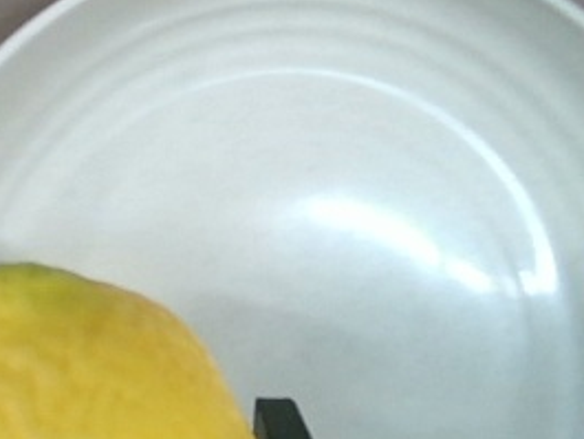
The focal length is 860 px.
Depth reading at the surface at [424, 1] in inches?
about 7.7 in

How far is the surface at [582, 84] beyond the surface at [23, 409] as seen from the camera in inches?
about 3.7 in

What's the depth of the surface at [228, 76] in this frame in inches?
about 7.6 in

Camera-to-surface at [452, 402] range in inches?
about 8.4 in

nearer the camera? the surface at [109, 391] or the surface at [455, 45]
the surface at [109, 391]

